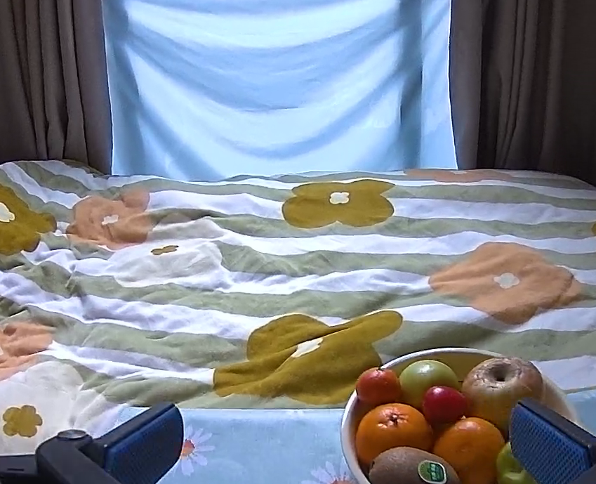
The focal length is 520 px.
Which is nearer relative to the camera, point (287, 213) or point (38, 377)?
point (38, 377)

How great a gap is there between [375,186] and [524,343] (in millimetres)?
641

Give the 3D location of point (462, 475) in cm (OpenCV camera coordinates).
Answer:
(11.8, 16.9, 34.1)

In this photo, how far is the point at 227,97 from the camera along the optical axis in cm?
165.5

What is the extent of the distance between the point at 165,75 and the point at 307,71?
1.520ft

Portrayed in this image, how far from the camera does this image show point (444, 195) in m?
1.267

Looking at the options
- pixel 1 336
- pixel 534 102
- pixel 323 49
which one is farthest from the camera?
pixel 323 49

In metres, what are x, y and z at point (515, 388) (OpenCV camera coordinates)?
(0.170, 0.114, 0.375)

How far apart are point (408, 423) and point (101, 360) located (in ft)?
2.111

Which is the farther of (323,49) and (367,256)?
(323,49)

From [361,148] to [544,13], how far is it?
738 mm

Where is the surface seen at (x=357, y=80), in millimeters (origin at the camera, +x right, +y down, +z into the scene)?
(184, -521, 1623)

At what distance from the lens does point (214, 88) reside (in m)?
1.645

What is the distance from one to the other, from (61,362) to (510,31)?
142.5 centimetres

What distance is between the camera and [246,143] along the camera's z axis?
67.26 inches

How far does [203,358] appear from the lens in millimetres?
842

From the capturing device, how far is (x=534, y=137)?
1514mm

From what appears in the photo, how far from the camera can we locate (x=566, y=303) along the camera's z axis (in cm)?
86.1

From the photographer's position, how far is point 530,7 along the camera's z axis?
1.305 meters

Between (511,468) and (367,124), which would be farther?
(367,124)

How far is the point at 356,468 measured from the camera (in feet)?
1.203

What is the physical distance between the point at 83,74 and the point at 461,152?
123.6cm

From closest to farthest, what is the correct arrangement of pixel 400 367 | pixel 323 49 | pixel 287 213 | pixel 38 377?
pixel 400 367
pixel 38 377
pixel 287 213
pixel 323 49
